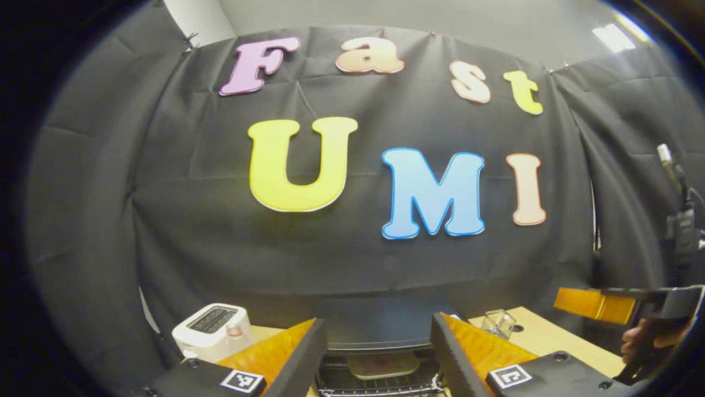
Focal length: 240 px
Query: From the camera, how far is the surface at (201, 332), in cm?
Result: 37.0 centimetres or so.
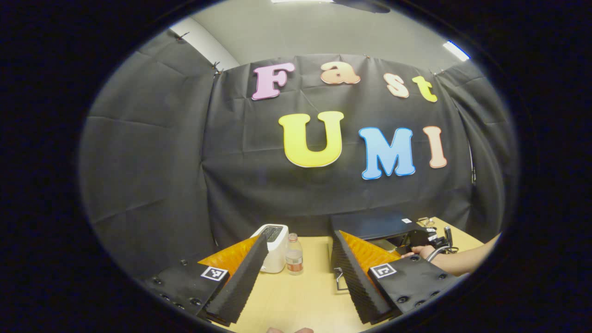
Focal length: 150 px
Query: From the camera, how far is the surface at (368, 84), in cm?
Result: 72.8 centimetres or so.
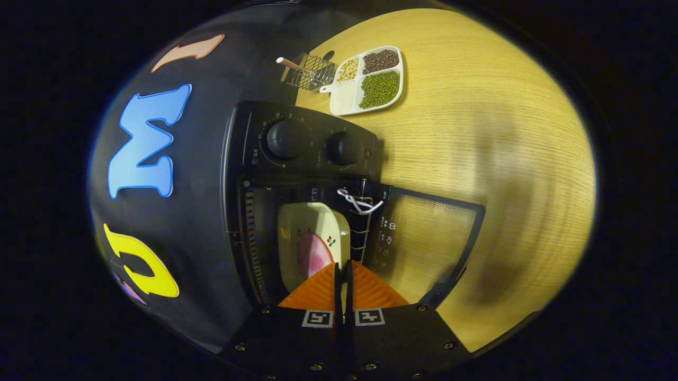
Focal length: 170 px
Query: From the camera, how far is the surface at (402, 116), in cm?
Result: 18.5 centimetres or so.
